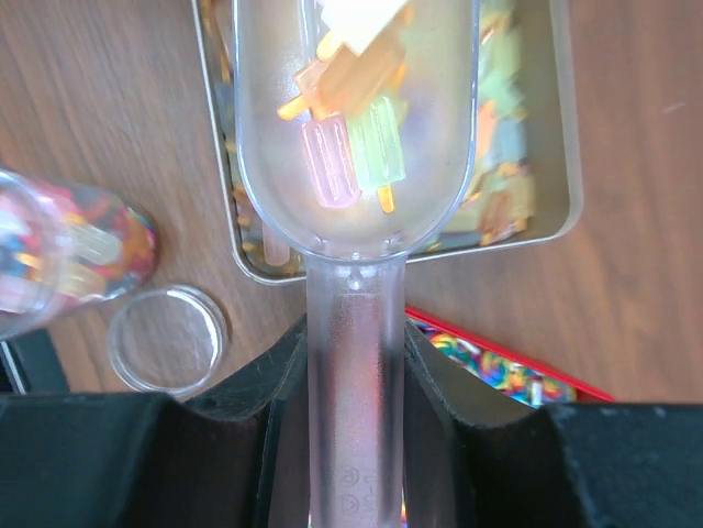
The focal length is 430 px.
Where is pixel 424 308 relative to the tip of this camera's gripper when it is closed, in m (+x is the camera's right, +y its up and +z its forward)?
(0.043, -0.007, 0.132)

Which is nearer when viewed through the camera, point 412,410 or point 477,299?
point 412,410

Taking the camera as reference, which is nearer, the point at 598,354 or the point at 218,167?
the point at 218,167

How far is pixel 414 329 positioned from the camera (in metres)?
0.129

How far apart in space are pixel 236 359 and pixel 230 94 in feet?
0.522

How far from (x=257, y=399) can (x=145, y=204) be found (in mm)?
212

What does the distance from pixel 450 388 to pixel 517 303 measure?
22.4 centimetres

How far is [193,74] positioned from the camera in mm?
249

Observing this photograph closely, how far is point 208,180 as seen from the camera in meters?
0.255

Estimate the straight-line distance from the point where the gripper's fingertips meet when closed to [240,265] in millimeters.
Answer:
114

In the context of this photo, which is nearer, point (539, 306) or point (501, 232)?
point (501, 232)

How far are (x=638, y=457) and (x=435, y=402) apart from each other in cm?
4.7

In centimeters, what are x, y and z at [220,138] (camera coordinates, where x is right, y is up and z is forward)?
(-8.1, 7.7, 25.0)

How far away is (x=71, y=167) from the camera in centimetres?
24.3

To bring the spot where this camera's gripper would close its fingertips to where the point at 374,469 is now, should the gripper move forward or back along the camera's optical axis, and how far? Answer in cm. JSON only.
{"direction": "back", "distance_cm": 3.6}

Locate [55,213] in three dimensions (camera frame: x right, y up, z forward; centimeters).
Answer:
(-11.6, 2.2, 16.2)

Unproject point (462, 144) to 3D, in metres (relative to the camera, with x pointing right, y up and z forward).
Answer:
(0.025, 0.031, 0.106)

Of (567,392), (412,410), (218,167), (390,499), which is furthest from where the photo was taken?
(567,392)

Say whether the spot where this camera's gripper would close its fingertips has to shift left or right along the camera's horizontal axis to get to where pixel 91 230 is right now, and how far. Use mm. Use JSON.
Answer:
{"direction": "left", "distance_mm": 116}

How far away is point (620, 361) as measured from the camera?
0.308 metres

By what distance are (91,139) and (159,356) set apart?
13.1 centimetres

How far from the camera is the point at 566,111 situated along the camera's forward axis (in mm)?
233

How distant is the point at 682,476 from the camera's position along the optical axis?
1.24 inches

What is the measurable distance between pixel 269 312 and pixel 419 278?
0.318 ft

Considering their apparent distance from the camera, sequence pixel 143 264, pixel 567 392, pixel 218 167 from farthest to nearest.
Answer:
pixel 567 392 → pixel 218 167 → pixel 143 264

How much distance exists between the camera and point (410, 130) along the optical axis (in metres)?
0.102

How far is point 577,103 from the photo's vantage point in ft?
0.945
